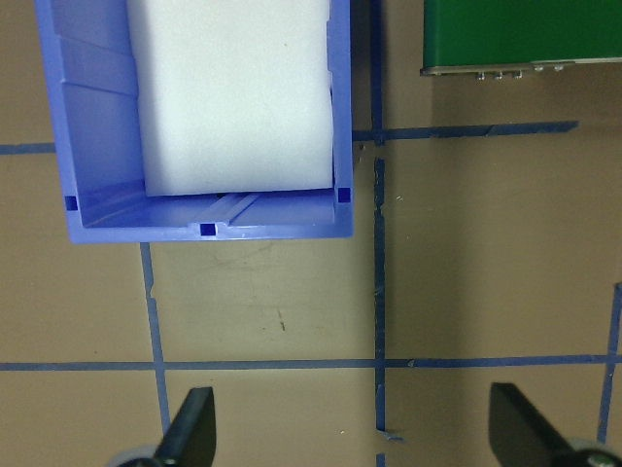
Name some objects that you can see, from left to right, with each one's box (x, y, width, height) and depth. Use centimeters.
blue plastic bin: [36, 0, 318, 243], 32.6 cm
white foam sheet: [127, 0, 206, 196], 39.2 cm
green box: [422, 0, 200, 75], 33.7 cm

